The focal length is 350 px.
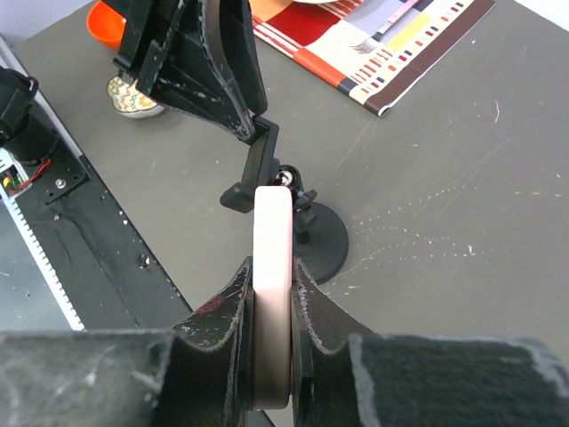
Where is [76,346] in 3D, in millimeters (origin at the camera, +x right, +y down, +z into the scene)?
(-20, 12, 33)

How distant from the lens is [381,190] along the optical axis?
1.536 ft

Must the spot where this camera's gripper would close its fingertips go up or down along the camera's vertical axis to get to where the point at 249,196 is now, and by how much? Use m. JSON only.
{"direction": "up", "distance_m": 0.035}

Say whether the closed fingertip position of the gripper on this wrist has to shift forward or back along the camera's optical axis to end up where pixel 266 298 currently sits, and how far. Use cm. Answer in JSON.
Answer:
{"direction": "back", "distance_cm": 4.4}

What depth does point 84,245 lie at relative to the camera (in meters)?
0.467

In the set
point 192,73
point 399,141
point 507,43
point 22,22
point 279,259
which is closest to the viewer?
point 279,259

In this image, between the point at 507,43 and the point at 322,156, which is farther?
the point at 507,43

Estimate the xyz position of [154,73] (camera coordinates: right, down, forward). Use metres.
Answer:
(-0.082, -0.090, 0.217)

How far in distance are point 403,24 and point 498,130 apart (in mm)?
238

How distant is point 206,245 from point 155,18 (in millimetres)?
305

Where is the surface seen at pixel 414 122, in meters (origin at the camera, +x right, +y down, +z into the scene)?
(0.189, -0.137, 0.503)

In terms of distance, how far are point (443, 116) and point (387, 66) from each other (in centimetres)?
12.1

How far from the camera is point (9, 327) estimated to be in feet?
1.427

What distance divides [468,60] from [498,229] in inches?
10.95

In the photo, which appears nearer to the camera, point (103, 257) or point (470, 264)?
point (470, 264)

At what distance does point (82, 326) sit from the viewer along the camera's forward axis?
428mm

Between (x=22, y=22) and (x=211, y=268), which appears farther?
(x=22, y=22)

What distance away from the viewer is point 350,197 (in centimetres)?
46.8

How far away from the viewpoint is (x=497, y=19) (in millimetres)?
562

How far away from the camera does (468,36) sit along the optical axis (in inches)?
21.79

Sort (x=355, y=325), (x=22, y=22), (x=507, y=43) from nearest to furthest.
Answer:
(x=355, y=325) < (x=507, y=43) < (x=22, y=22)

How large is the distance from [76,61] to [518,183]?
0.726m

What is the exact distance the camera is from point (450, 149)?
19.00 inches

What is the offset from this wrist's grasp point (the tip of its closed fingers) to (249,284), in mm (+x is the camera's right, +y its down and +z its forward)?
(-7, 1, -38)

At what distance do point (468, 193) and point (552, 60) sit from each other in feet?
0.892

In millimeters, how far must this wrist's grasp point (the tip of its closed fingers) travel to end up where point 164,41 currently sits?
149

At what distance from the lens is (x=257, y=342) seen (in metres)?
0.104
